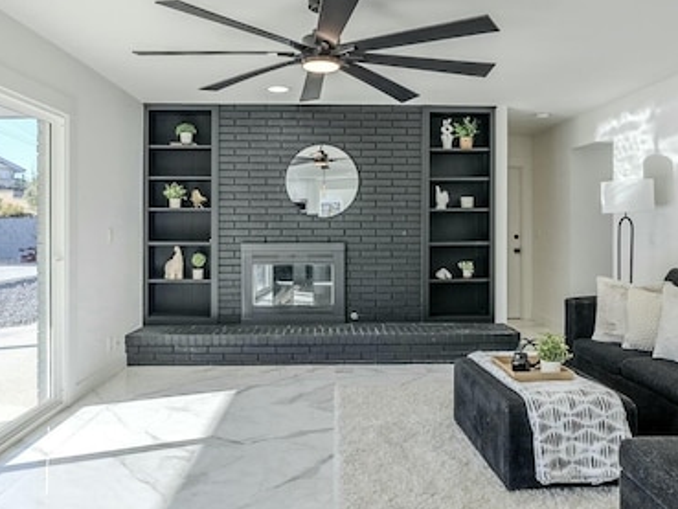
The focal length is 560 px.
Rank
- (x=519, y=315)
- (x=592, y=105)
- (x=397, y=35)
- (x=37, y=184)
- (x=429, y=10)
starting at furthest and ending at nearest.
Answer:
(x=519, y=315)
(x=592, y=105)
(x=37, y=184)
(x=429, y=10)
(x=397, y=35)

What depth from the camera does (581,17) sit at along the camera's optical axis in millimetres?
3162

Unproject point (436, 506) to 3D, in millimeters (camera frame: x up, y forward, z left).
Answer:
(-1103, 2547, -430)

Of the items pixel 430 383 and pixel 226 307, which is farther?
pixel 226 307

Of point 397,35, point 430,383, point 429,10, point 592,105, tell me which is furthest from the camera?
point 592,105

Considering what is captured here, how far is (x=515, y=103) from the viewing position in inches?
217

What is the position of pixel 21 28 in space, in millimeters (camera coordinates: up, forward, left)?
(1342, 3295, 1881)

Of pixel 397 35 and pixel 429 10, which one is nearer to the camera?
pixel 397 35

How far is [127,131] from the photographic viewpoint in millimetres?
5197

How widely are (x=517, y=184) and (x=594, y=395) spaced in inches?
200

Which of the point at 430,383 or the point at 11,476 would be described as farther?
the point at 430,383

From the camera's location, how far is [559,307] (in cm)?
670

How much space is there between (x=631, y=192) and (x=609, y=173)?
2.10m

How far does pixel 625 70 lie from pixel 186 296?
4549 mm

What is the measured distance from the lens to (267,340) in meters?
5.15

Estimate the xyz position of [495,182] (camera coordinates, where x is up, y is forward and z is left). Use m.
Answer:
(0.75, 5.78, -1.61)

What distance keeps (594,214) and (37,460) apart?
18.9 feet

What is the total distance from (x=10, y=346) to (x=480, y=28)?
3.26 m

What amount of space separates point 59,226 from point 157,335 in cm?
156

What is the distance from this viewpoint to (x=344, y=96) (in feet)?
17.3

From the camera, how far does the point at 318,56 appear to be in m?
2.82

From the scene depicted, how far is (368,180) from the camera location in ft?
19.0

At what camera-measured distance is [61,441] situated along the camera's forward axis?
338cm
